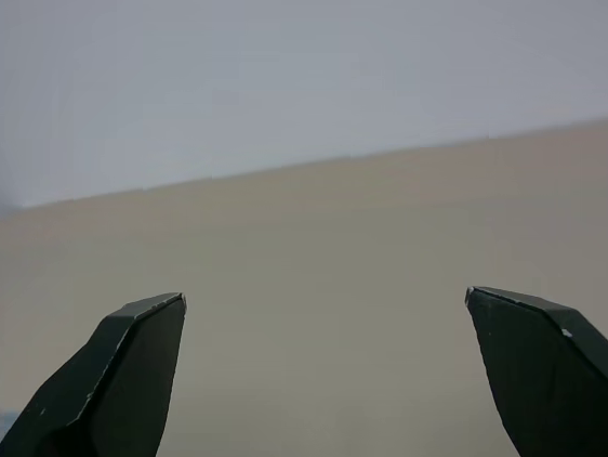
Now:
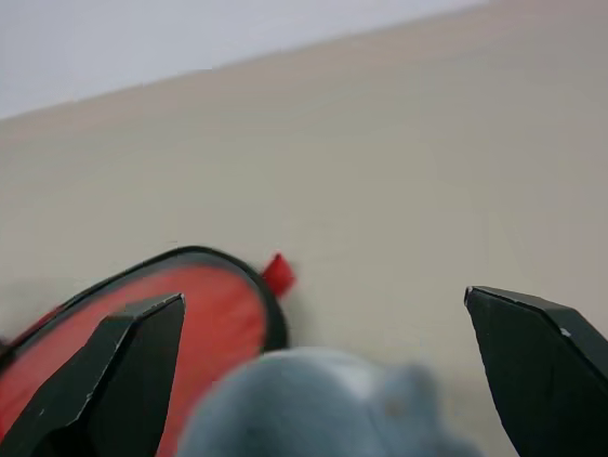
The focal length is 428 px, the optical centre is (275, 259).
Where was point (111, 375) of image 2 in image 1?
on the gripper
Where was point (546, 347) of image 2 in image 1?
on the gripper
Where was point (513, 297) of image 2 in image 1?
on the gripper
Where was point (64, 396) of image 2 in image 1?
on the gripper
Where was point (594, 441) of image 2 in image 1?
on the gripper
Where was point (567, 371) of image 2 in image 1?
on the gripper
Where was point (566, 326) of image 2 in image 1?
on the gripper
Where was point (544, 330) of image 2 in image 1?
on the gripper
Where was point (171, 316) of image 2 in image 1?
on the gripper
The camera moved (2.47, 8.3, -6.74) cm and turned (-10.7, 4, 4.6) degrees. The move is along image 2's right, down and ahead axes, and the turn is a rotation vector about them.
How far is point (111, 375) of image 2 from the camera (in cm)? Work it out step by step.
Same point in image 1: it moves with the camera, so can't triangulate
Depth by eye ≈ 6.7 cm
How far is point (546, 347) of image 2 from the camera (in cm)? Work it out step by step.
Same point in image 1: it moves with the camera, so can't triangulate
Depth by eye ≈ 7.5 cm
